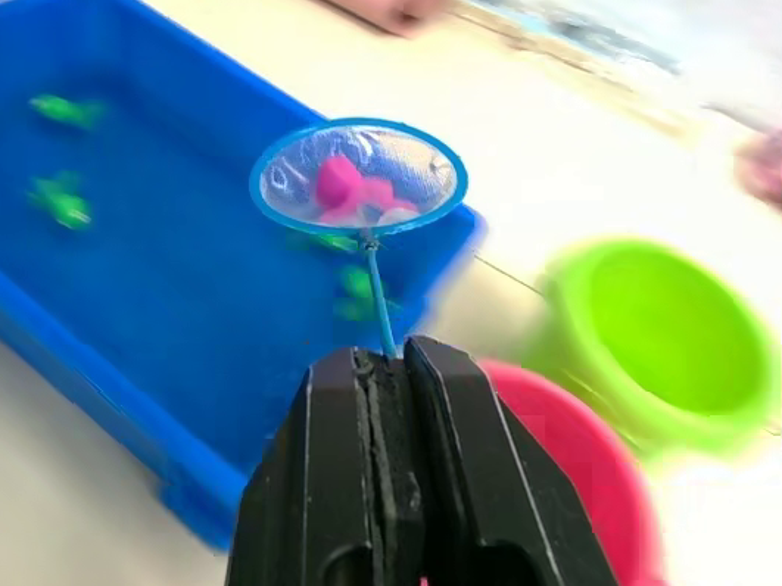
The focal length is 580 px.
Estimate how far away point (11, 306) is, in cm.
20.9
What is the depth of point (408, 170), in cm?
19.7
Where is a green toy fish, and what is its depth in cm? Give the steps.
Position in the image: (80, 115)
Opposite edges: (32, 105), (97, 117)
Span in the image = sqrt((97 - 32)^2 + (117 - 105)^2) = 66 px
Real span ≈ 3.8 cm
Depth = focal length * real span / span in the image = 580 * 3.8 / 66 = 33.4 cm
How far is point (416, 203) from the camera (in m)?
0.192
